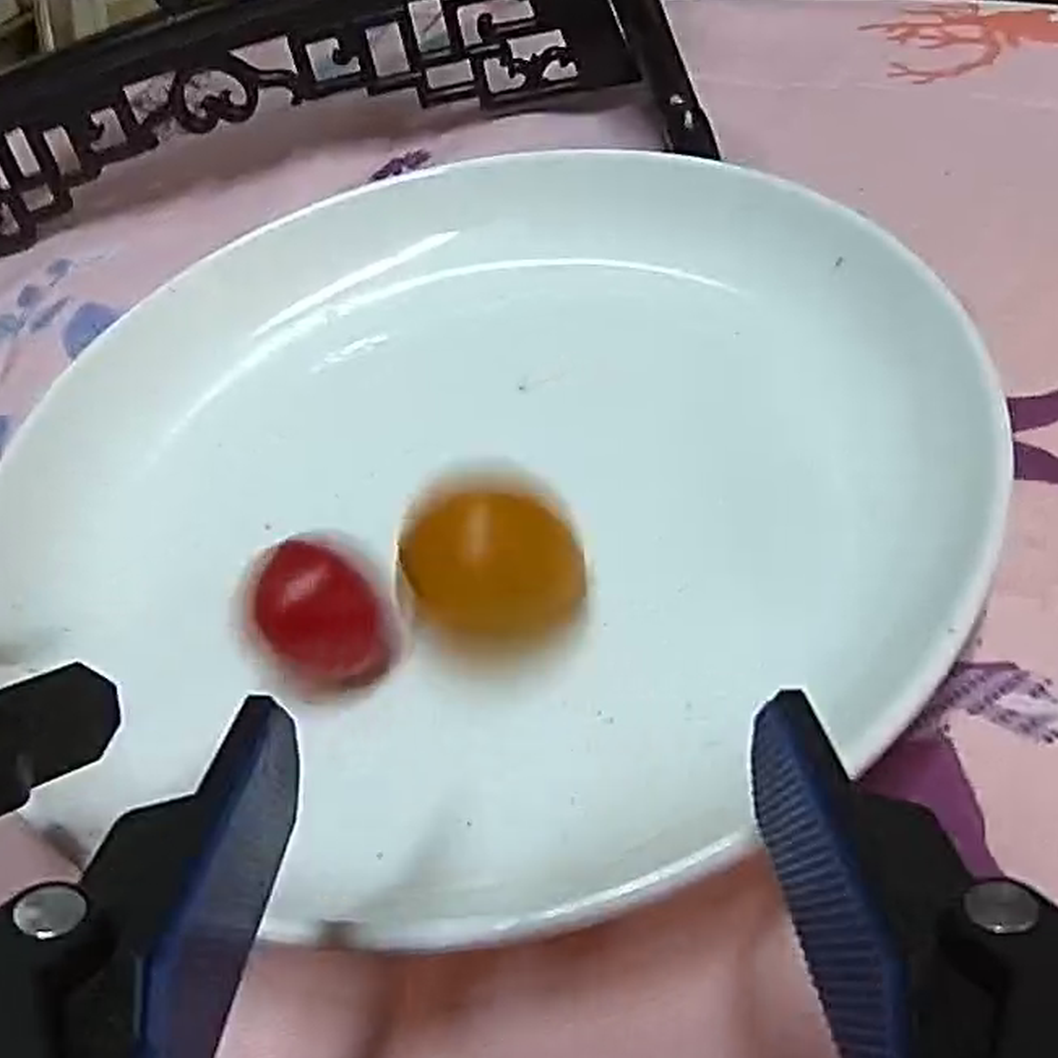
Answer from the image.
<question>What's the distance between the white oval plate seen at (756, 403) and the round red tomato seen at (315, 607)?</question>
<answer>About 12 centimetres.</answer>
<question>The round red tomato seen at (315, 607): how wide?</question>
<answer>About 4 centimetres.</answer>
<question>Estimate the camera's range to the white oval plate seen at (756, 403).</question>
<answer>About 25 centimetres.</answer>
